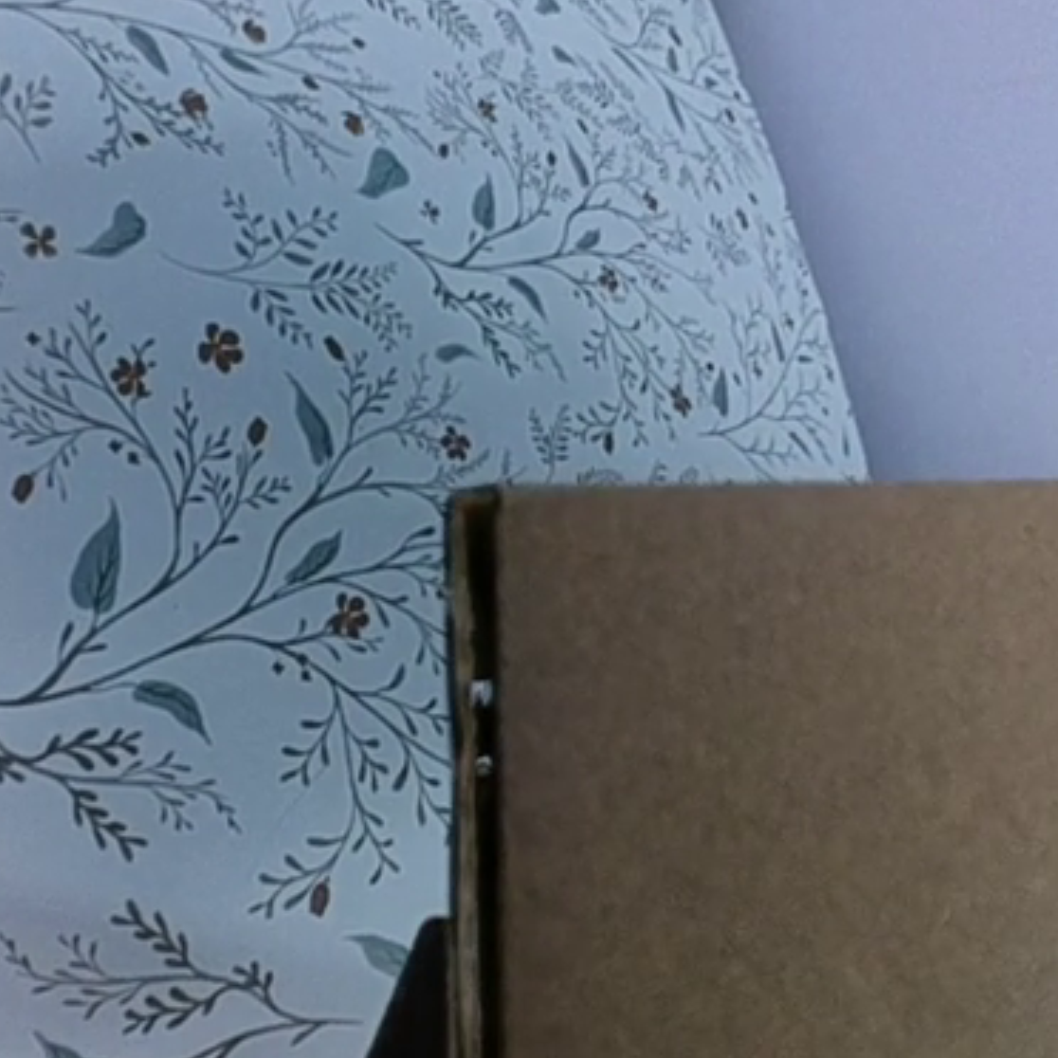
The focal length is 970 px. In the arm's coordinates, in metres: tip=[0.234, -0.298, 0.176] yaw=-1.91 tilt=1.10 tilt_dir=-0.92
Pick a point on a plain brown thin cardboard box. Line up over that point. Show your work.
Plain brown thin cardboard box: at (928, 817)
Spot straight below the gripper: (495, 963)
Offset right in the image ≈ -0.018 m (measured in the arm's xy plane; from this camera angle, the point appears right of the landing spot)
Offset up in the image ≈ 0.013 m
Image right, in the arm's axes = (cos(yaw), sin(yaw)) = (cos(-1.91), sin(-1.91)) = (-0.333, -0.943)
Image up, in the arm's axes = (-sin(yaw), cos(yaw)) = (0.943, -0.333)
Move = offset right · image right + offset up · image up = -0.018 · (-0.333, -0.943) + 0.013 · (0.943, -0.333) = (0.018, 0.013) m
Target = tip + move = (0.234, -0.298) + (0.018, 0.013) = (0.252, -0.285) m
Length of the move = √(0.018² + 0.013²) = 0.022 m
Lined up already (within 0.02 m)? 0.022 ≥ 0.02, so no
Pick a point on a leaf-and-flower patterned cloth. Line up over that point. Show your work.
Leaf-and-flower patterned cloth: at (123, 191)
Spot straight below the gripper: (495, 963)
Offset right in the image ≈ 0.010 m (measured in the arm's xy plane; from this camera angle, the point appears left of the landing spot)
Offset up in the image ≈ 0.204 m
Image right, in the arm's axes = (cos(yaw), sin(yaw)) = (cos(-1.91), sin(-1.91)) = (-0.333, -0.943)
Image up, in the arm's axes = (-sin(yaw), cos(yaw)) = (0.943, -0.333)
Move = offset right · image right + offset up · image up = 0.010 · (-0.333, -0.943) + 0.204 · (0.943, -0.333) = (0.189, -0.077) m
Target = tip + move = (0.234, -0.298) + (0.189, -0.077) = (0.423, -0.375) m
Length of the move = √(0.189² + (-0.077)²) = 0.204 m
Lined up already (within 0.02 m)? 0.204 ≥ 0.02, so no
